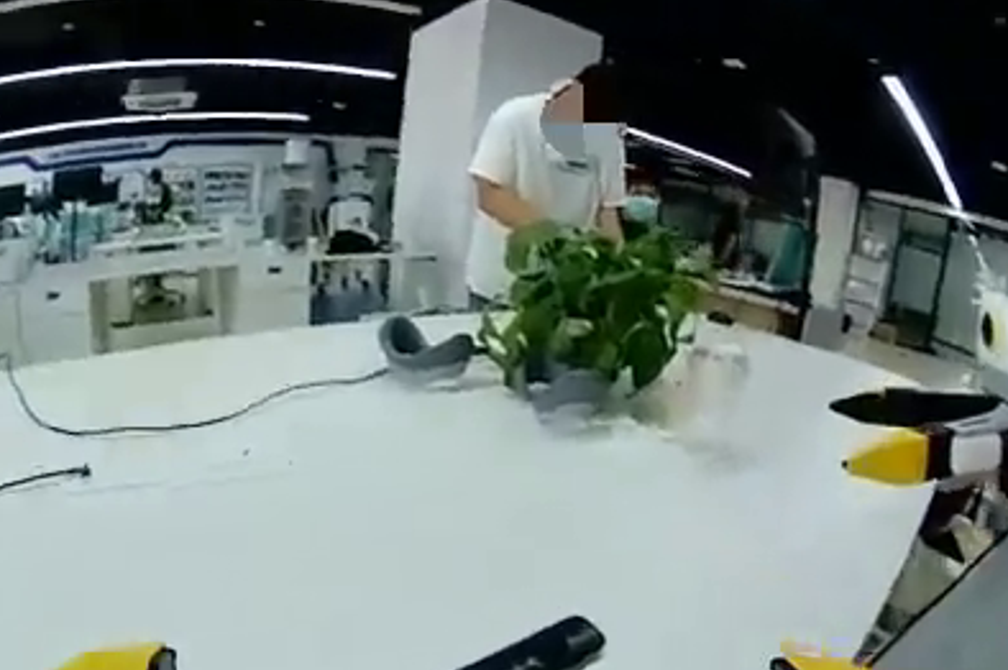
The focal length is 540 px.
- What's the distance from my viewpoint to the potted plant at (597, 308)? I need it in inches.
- Roughly 30.4 in.
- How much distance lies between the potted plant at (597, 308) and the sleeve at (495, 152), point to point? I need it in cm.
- 90.7 cm or so.
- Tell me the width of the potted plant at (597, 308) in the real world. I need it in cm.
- Roughly 29.2 cm.
